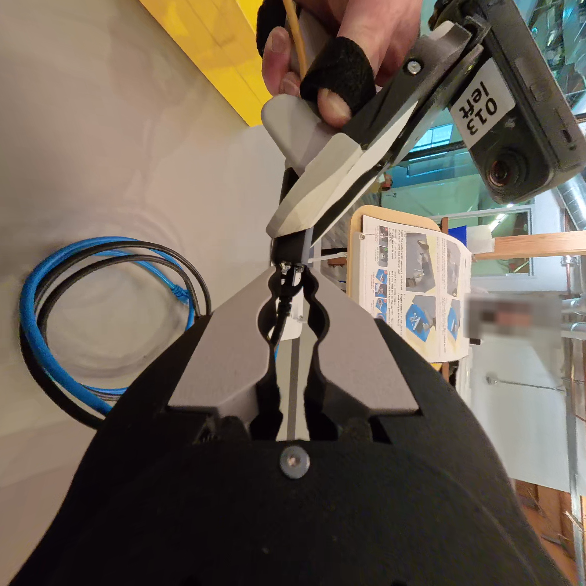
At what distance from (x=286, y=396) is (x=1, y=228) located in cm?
52.2

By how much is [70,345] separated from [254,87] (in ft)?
1.27

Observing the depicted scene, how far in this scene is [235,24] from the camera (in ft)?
0.88

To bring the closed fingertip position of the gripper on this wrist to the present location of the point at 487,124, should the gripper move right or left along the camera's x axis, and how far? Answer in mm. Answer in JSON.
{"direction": "right", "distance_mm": 117}

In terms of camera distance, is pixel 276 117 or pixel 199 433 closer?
pixel 199 433

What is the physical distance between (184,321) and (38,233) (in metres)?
0.16

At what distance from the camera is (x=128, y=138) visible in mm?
250

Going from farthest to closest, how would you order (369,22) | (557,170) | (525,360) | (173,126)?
(525,360) > (173,126) > (557,170) > (369,22)

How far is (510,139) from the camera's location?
14.0 centimetres

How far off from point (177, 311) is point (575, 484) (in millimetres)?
5398

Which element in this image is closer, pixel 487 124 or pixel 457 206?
pixel 487 124

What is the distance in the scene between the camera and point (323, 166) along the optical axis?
11.1 cm

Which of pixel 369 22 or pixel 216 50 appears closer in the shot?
pixel 369 22

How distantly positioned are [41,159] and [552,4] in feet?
20.87

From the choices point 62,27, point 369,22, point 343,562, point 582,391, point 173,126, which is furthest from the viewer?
point 582,391

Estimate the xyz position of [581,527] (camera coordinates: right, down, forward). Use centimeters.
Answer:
(359.4, 292.2, 305.9)

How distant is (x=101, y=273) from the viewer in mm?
227

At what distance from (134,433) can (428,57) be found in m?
0.17

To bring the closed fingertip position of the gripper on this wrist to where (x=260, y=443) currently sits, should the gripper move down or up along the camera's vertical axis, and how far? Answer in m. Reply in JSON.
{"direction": "down", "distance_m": 0.047}

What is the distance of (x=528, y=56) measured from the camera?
127mm

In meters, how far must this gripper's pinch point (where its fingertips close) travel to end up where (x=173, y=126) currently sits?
0.28

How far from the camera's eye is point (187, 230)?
0.32 m

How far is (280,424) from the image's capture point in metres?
0.52

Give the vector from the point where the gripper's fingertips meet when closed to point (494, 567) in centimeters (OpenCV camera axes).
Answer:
(3.1, 5.7, -11.5)

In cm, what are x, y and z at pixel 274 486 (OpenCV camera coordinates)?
(-0.3, 3.6, 4.6)

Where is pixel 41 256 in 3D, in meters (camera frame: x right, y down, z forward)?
(-0.195, -0.029, 0.191)

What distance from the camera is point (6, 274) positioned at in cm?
17.4
